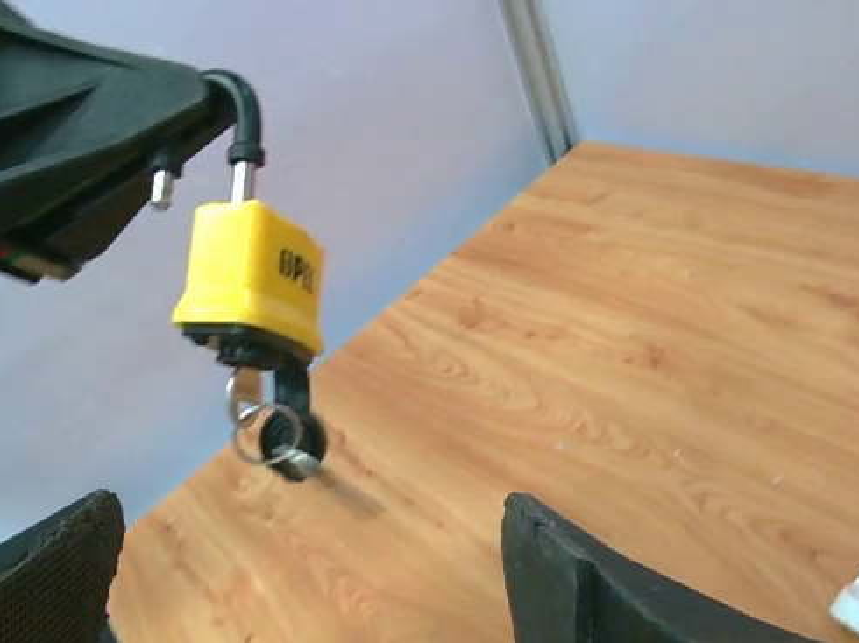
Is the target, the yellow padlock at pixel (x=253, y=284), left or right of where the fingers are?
left

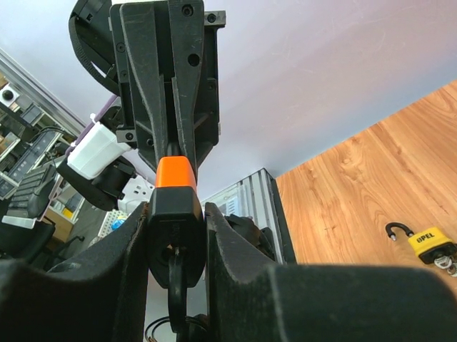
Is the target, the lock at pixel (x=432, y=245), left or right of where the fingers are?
right

